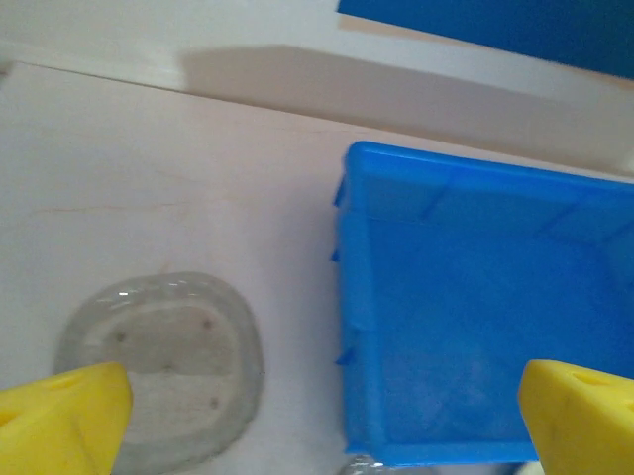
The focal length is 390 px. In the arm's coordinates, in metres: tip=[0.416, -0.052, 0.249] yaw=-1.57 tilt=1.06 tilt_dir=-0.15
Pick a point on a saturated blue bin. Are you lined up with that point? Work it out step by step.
Saturated blue bin: pixel (480, 267)
Where the gripper would land, going straight down: (244, 457)
Error right in the picture ≈ 0.230 m
Error up in the picture ≈ 0.177 m
Picture right, in the arm's axes = (cos(yaw), sin(yaw)) = (cos(-1.57), sin(-1.57)) = (0.001, -1.000)
Picture up, in the arm's axes = (-sin(yaw), cos(yaw)) = (1.000, 0.001)
Move = error right × picture right + error up × picture up = 0.230 × (0.001, -1.000) + 0.177 × (1.000, 0.001) = (0.177, -0.230) m
New position = tip + move = (0.416, -0.052) + (0.177, -0.230) = (0.593, -0.282) m
Distance to move = √(0.177² + (-0.230)²) = 0.290 m
Lined up (within 0.02 m)? 0.290 ≥ 0.02, so no
